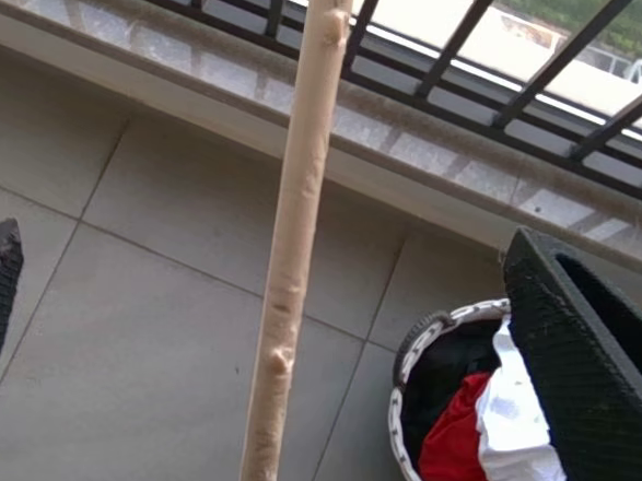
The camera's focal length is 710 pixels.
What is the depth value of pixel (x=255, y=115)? 122.0 centimetres.
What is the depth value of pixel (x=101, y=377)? 127.6 centimetres.
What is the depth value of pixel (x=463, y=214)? 130.5 centimetres.
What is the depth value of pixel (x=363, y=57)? 116.9 centimetres.
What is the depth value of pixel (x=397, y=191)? 129.3 centimetres.
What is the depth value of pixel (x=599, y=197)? 122.5 centimetres.
